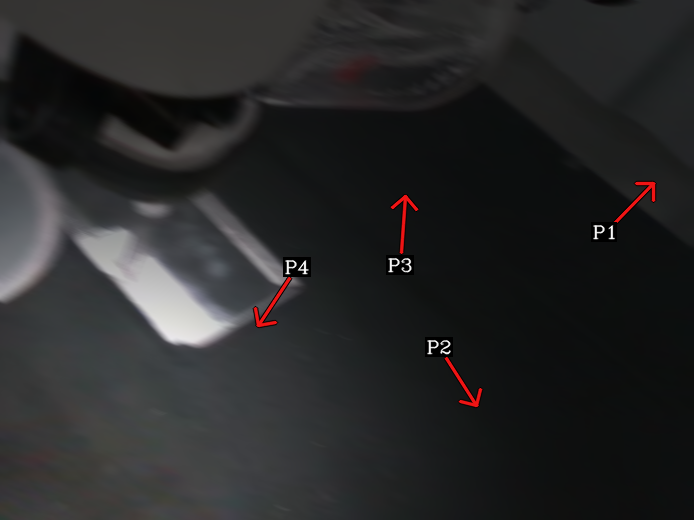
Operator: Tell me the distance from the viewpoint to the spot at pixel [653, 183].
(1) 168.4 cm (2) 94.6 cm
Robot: (2) 94.6 cm
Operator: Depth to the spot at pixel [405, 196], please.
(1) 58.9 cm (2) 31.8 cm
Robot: (1) 58.9 cm
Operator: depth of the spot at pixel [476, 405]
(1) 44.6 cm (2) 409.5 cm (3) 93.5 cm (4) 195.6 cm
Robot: (1) 44.6 cm
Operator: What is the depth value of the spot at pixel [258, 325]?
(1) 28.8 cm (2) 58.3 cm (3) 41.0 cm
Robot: (3) 41.0 cm
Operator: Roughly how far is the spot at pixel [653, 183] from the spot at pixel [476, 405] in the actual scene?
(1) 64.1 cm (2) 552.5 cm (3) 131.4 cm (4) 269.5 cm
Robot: (1) 64.1 cm
